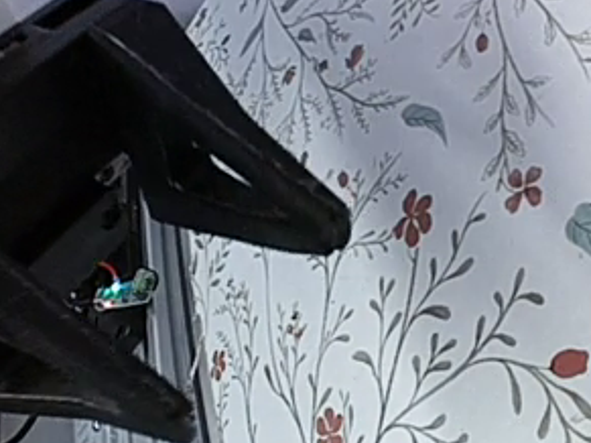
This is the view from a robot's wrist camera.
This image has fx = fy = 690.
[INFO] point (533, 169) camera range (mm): 188
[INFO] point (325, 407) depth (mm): 234
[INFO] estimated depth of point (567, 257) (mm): 169
